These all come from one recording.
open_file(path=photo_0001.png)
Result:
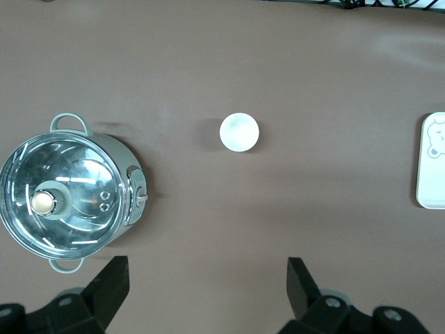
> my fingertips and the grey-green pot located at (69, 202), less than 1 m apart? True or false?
True.
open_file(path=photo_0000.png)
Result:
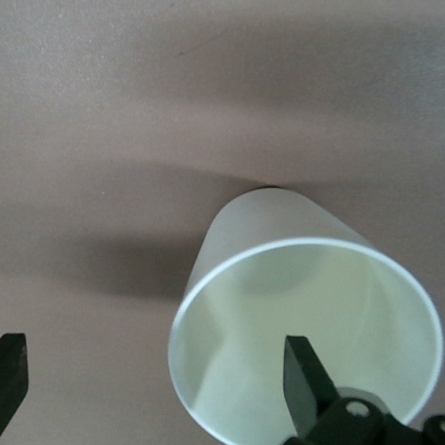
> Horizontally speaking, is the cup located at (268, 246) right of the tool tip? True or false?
True.
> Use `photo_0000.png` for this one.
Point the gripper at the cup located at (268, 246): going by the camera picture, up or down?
Up.
